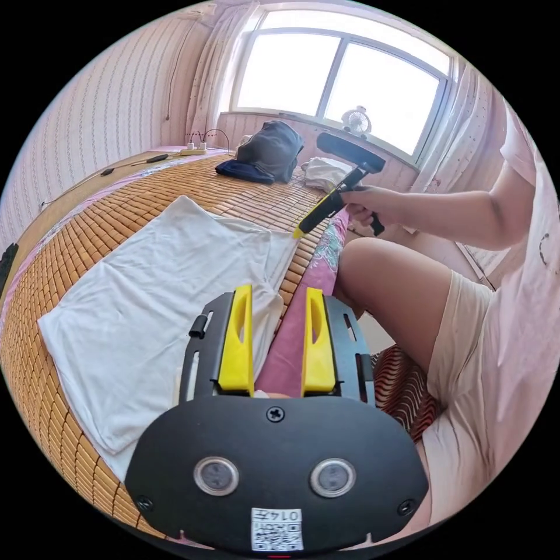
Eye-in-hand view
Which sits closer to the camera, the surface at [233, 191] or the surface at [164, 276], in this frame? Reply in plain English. The nearer one is the surface at [164, 276].
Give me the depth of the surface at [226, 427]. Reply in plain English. The surface at [226, 427] sits about 4.0 centimetres away.
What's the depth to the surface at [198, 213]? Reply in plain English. It's 31.4 centimetres away.
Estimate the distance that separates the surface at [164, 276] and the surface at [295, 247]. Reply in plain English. Looks like 24.6 centimetres.
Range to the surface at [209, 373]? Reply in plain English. Around 6.2 centimetres.
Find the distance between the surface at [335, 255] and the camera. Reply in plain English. About 37.7 centimetres from the camera.
